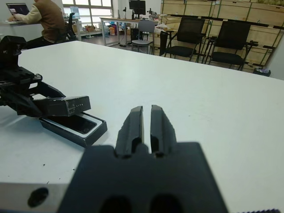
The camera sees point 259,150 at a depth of 0.22 meters.
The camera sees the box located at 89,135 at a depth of 0.20 meters.
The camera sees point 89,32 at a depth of 3.83 meters.
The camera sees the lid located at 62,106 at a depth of 0.21 meters.
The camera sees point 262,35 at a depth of 1.99 meters.
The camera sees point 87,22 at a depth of 4.00 meters.
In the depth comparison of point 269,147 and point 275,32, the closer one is point 269,147.
